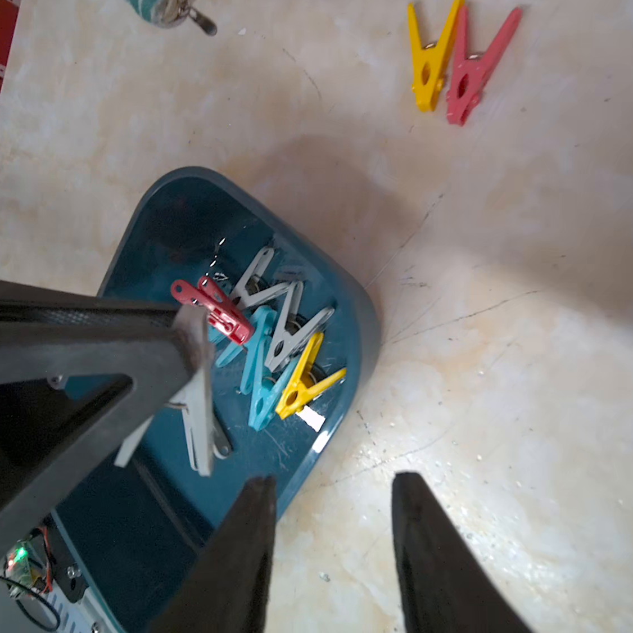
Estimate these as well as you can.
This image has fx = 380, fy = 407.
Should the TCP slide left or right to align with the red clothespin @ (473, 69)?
The red clothespin @ (473, 69)? right.
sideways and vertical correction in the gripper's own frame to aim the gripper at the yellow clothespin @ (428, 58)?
The gripper should go 4.7 cm to the right and 10.1 cm up.
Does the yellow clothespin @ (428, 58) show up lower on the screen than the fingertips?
No.
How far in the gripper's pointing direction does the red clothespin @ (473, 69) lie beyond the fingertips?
Approximately 15.7 cm.
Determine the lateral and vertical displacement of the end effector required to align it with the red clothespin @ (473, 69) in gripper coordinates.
The sideways and vertical offset from the gripper's axis to the red clothespin @ (473, 69) is 6.8 cm to the right and 9.6 cm up.
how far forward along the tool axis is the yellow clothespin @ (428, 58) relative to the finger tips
Approx. 17.1 cm.
